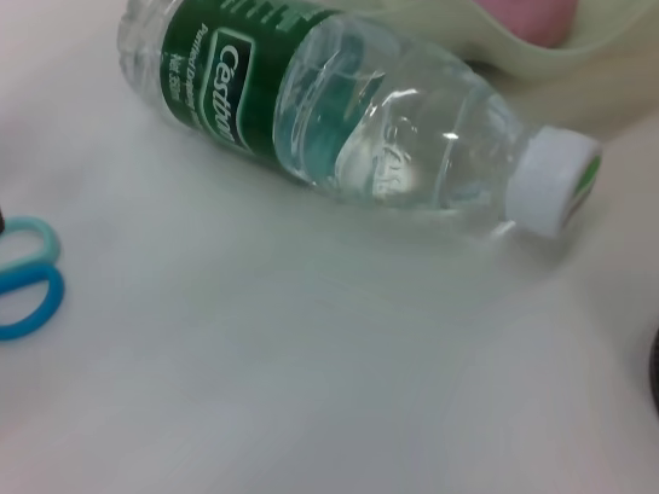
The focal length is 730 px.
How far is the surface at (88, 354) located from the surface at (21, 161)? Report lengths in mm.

108mm

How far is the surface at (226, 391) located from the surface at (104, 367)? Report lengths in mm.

44mm

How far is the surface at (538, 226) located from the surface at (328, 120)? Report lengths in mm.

73mm

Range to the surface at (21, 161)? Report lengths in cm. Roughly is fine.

31cm

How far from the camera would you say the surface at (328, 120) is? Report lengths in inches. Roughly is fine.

9in

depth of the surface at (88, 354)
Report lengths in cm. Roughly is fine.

25cm

